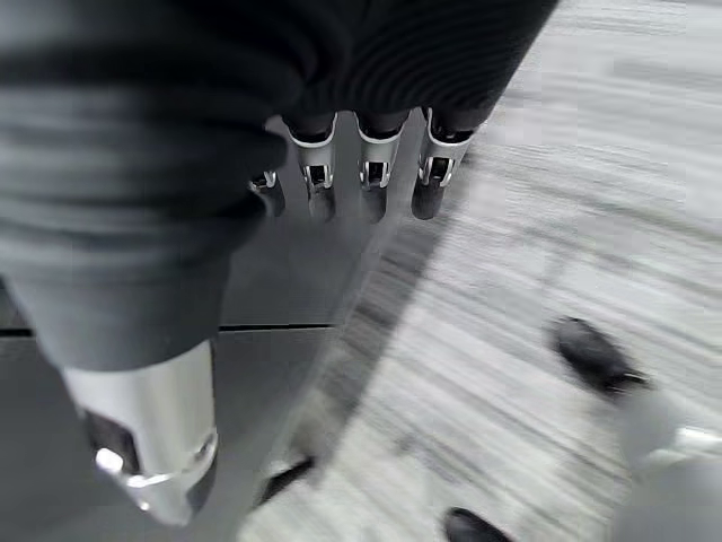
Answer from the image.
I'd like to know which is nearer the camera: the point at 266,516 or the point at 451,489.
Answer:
The point at 451,489 is nearer the lens.
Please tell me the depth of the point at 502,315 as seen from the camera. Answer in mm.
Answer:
Somewhere near 591 millimetres.
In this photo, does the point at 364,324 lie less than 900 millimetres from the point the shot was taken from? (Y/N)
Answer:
Y
